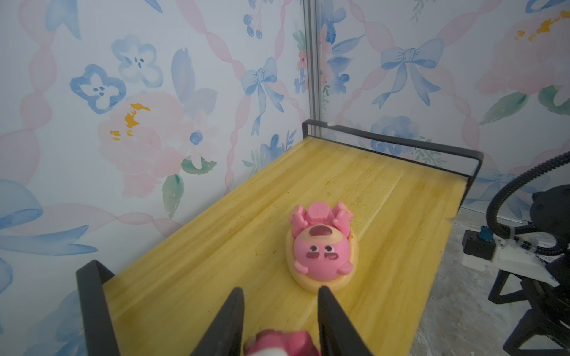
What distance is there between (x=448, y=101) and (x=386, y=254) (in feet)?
1.95

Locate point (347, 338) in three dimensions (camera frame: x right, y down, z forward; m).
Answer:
(0.021, 0.046, 0.063)

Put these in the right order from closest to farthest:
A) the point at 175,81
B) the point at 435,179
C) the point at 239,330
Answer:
the point at 239,330 → the point at 435,179 → the point at 175,81

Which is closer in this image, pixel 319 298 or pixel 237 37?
pixel 319 298

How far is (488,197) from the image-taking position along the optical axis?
59.7 cm

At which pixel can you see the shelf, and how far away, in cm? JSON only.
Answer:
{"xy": [200, 262], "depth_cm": 17.2}

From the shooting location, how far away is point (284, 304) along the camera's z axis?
0.14 metres

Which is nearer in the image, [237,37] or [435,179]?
[435,179]

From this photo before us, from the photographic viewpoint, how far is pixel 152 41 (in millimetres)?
340

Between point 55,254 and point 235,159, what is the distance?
0.36 meters

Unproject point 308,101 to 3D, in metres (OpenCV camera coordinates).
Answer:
(0.105, -0.287, 0.751)

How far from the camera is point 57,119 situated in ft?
0.90

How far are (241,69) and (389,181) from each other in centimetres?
43.7

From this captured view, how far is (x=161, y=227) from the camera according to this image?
0.42m

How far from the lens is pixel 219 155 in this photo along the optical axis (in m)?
0.50

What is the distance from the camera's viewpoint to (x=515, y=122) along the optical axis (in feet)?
1.58

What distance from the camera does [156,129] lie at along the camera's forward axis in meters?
0.38

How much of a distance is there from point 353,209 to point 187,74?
397 mm
